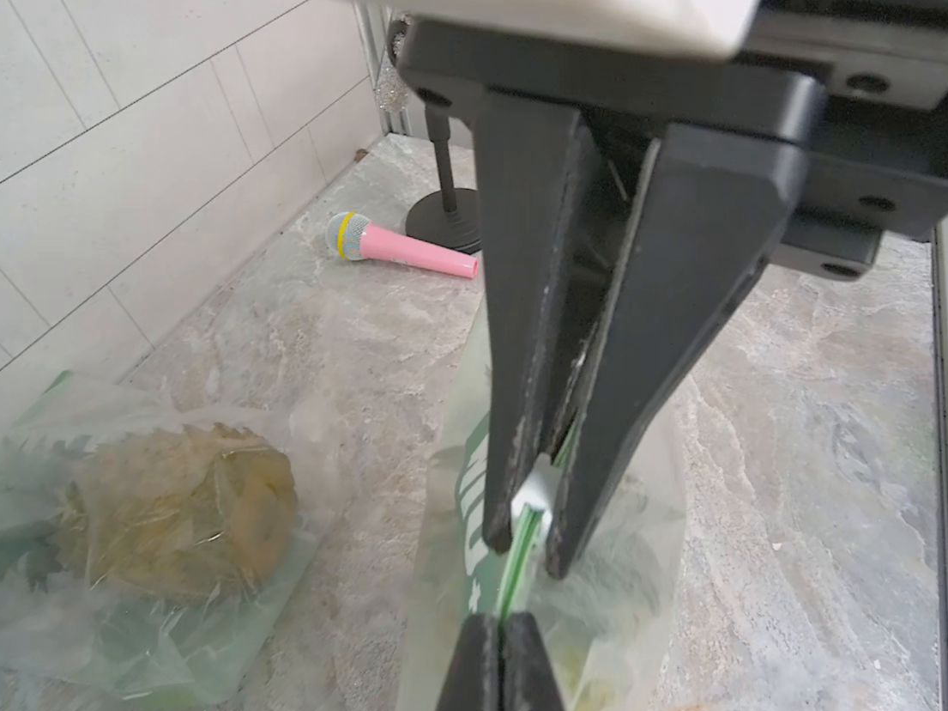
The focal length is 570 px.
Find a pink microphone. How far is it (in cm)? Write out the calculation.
Position in the image: (356, 236)
Edges: (329, 228), (458, 276)
Size in pixels = √((458 - 329)² + (276 - 228)²) = 138 px
Physical size ≈ 15.2 cm
Depth = focal length × physical size / size in pixels = 570 × 15.2 / 138 = 62.8 cm
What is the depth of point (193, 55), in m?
0.57
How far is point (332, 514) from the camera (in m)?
0.46
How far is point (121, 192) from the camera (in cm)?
54.3
